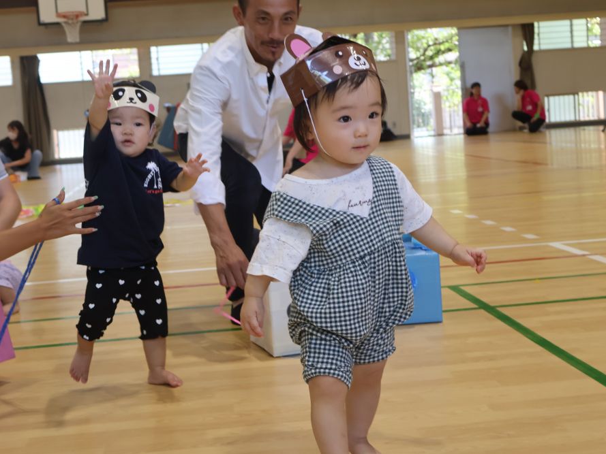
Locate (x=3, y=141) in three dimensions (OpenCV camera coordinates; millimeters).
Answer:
(-5166, -1483, 13857)

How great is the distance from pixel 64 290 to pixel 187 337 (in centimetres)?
128

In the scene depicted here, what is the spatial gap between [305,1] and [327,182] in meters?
17.2

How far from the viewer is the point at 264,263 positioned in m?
1.63

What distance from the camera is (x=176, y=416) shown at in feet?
7.08

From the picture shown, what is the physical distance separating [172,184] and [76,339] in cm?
94

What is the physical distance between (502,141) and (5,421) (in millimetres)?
13784

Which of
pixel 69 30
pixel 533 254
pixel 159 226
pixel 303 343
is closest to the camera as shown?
pixel 303 343

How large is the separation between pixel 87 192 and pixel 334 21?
650 inches

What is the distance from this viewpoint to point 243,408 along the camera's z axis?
2.19 meters

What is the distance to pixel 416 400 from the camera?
214cm

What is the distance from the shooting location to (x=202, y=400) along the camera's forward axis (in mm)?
2283

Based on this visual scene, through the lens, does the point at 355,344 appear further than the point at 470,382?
No

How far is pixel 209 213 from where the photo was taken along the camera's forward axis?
8.59ft

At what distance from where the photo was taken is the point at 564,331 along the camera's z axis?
2.65 meters

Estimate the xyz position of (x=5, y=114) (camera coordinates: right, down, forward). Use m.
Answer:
(-6.75, -2.55, 18.20)

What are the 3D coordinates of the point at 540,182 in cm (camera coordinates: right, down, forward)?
(216, -41, 733)

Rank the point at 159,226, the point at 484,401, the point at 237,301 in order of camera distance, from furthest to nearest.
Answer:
the point at 237,301, the point at 159,226, the point at 484,401

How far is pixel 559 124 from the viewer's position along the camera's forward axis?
19.6 metres

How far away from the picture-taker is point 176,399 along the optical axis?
2310 millimetres

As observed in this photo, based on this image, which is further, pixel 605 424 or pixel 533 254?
pixel 533 254

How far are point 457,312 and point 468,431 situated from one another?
1.18 metres

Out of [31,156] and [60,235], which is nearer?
[60,235]
